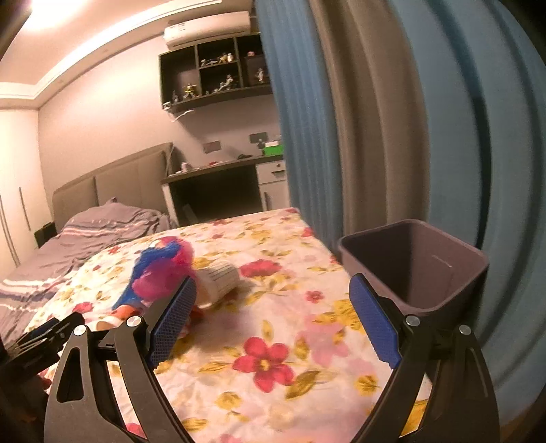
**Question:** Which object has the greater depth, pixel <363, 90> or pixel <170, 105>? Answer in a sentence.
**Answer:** I'd go with pixel <170, 105>.

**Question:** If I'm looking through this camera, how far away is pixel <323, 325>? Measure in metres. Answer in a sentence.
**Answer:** I'd say 0.25 m.

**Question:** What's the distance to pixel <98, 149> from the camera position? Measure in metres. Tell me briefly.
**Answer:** Approximately 1.61 m.

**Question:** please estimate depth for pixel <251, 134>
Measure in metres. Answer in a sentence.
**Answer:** I'd say 1.88 m.

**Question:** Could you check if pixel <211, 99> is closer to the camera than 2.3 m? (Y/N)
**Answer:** Y.

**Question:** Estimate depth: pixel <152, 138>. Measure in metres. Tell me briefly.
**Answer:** About 1.71 m from the camera.

